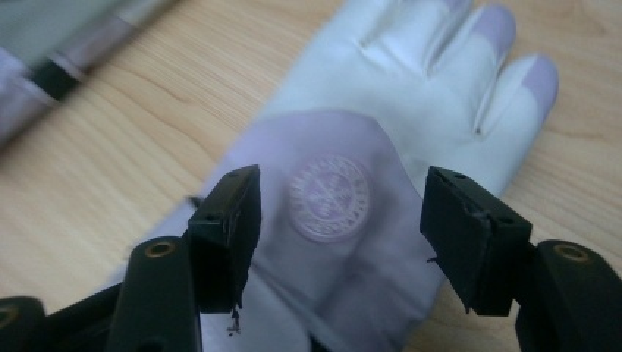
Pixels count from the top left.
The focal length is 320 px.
(1) Let me check the distance from the glove seen at (396, 101) to the round embossed badge seen at (329, 187).
A. 22 millimetres
B. 94 millimetres
C. 58 millimetres
D. 36 millimetres
Solution: C
(2) i wonder if the round embossed badge seen at (329, 187) is wider than 73 millimetres
A. No
B. Yes
Solution: A
(3) What's the z-distance of the round embossed badge seen at (329, 187) from the camera?
A. 66 millimetres
B. 136 millimetres
C. 282 millimetres
Solution: B
(4) I'd like the distance from the camera to the glove seen at (396, 101).
A. 158 millimetres
B. 393 millimetres
C. 249 millimetres
D. 100 millimetres
Solution: A
